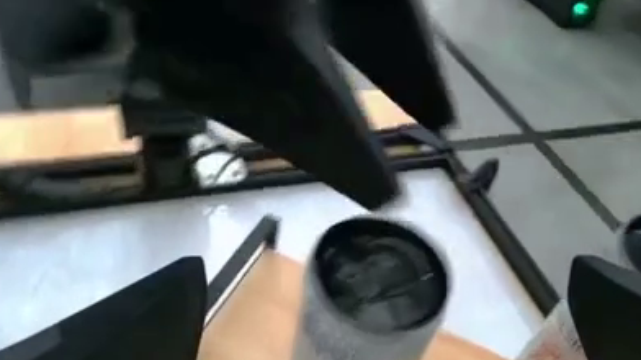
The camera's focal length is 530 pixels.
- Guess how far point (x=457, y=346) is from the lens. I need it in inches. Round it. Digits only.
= 14
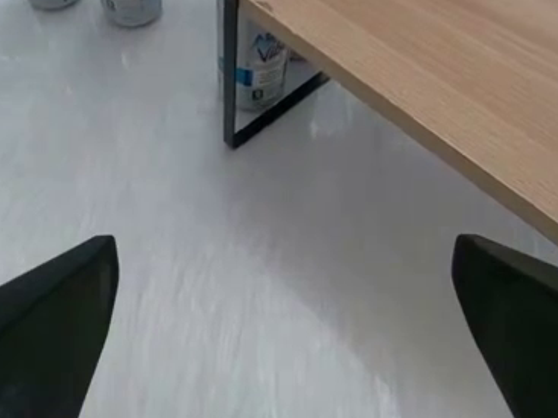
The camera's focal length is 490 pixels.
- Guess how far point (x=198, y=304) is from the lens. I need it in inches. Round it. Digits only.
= 13
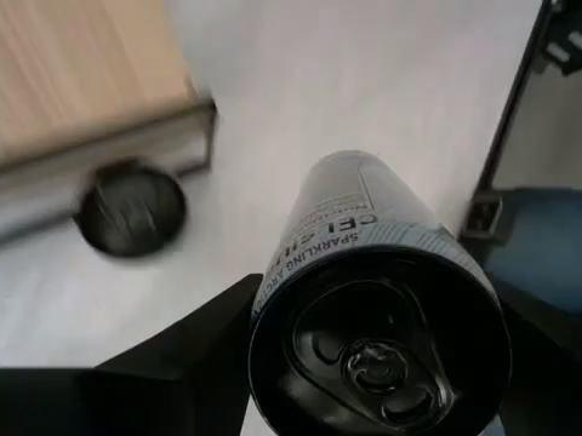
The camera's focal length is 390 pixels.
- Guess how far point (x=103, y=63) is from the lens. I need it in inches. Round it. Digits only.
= 9
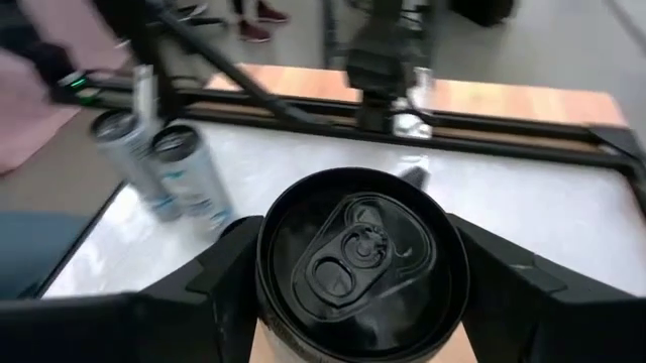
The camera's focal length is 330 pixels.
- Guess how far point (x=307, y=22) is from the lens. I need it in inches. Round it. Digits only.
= 88
